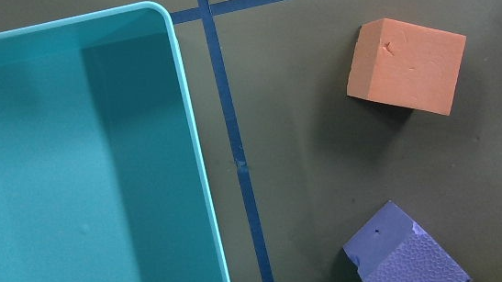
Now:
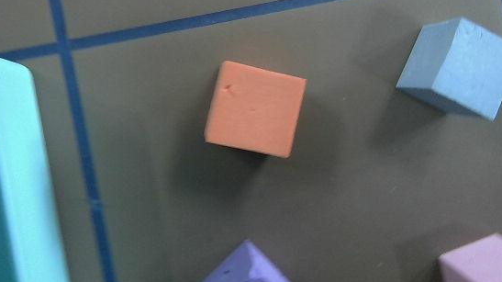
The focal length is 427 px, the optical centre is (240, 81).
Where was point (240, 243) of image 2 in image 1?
[384, 204]
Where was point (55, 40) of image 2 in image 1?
[197, 5]
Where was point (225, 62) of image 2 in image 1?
[382, 20]
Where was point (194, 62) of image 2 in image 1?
[333, 25]
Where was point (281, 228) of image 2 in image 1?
[422, 190]
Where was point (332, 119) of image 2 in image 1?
[474, 80]
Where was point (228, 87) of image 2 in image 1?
[387, 45]
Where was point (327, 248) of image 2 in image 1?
[469, 211]
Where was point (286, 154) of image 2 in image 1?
[448, 112]
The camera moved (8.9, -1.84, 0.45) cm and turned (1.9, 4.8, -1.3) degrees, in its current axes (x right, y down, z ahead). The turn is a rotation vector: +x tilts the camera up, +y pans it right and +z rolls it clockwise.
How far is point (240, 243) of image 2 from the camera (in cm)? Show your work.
Match in image 1: (384, 204)
Lens distortion: small
Corrected for the turn = (384, 204) rotated by (-1.9, -4.8, 1.3) degrees = (343, 219)
Disparity in x = 343 - 240 = 103 px
Pixels from centre = 343 - 240 = 103 px
Depth = (focal length × move right - pixels from centre × move ahead) / disparity = (427 × 8.9 - 103 × 0.45) / 103 = (3800.3 - 46.35) / 103 = 3753.95 / 103 = 36.4 cm
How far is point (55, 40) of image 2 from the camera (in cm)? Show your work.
Match in image 1: (197, 5)
Lens distortion: small
Corrected for the turn = (197, 5) rotated by (-1.9, -4.8, 1.3) degrees = (162, 17)
Disparity in x = 162 - 55 = 107 px
Pixels from centre = 162 - 240 = -78 px
Depth = (focal length × move right - pixels from centre × move ahead) / disparity = (427 × 8.9 - (-78) × 0.45) / 107 = (3800.3 - (-35.1)) / 107 = 3835.4 / 107 = 35.8 cm
